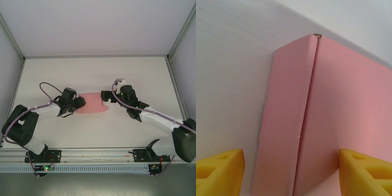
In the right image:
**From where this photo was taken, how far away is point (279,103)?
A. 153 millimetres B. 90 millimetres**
B

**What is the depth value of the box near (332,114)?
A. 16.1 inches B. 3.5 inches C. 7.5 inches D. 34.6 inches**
B

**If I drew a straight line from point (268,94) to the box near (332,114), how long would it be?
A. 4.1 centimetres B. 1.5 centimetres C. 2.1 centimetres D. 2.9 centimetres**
A

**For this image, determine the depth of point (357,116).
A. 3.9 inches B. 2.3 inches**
A

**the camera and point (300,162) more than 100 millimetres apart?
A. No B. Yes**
A

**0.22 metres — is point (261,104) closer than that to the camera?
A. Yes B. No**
A

